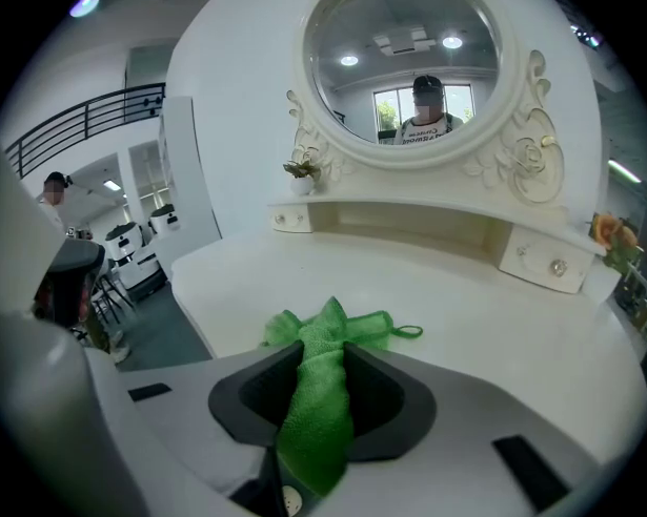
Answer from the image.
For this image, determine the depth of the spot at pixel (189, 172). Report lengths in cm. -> ~100.2 centimetres
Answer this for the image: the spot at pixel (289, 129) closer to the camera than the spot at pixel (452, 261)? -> No
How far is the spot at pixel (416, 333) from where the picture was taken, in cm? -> ~12.0 centimetres
